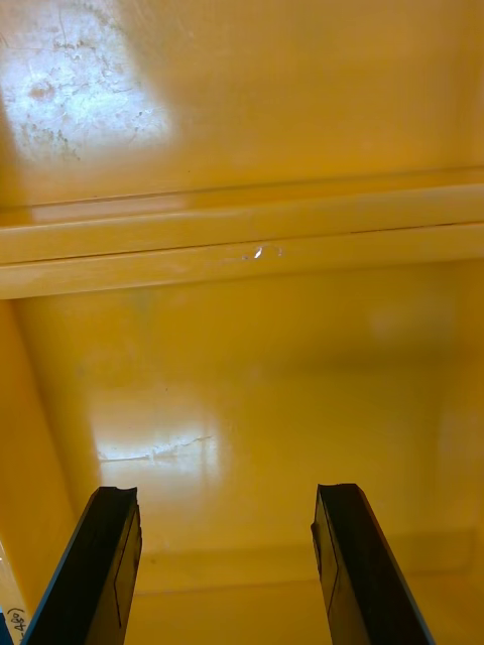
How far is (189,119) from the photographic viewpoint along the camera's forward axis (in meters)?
0.207

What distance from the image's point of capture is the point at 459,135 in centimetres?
20.9

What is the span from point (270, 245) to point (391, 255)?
0.051 meters

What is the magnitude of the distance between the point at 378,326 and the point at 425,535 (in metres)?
0.181

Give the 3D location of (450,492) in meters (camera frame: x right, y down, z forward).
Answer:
(0.159, 0.131, 0.286)

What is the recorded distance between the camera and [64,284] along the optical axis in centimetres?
17.0

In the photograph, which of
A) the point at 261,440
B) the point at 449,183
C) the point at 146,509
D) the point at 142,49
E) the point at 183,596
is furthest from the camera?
the point at 183,596

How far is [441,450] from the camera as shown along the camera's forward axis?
274 millimetres

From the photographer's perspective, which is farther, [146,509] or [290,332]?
[146,509]

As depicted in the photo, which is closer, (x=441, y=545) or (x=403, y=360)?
(x=403, y=360)

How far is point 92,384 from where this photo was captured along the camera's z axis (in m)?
0.258

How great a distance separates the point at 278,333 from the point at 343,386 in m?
0.057

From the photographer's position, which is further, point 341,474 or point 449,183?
point 341,474

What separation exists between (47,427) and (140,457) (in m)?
0.066

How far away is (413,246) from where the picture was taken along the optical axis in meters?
0.164

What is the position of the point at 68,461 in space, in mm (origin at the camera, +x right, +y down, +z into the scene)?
(-116, 105, 278)

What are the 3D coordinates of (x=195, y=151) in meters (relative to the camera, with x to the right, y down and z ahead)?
(-0.020, -0.087, 0.212)

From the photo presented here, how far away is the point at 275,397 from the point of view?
0.260 m

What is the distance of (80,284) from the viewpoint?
0.170 m

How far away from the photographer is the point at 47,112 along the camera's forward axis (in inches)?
8.10

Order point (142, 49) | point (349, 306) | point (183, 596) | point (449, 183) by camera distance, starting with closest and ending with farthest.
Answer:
1. point (449, 183)
2. point (142, 49)
3. point (349, 306)
4. point (183, 596)

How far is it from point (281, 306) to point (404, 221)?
0.314 ft

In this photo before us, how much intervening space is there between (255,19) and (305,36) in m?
0.026
